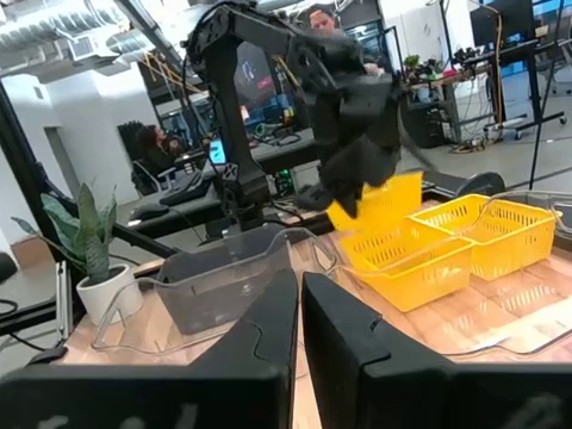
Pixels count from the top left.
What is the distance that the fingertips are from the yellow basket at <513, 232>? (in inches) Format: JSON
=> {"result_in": 16.9}
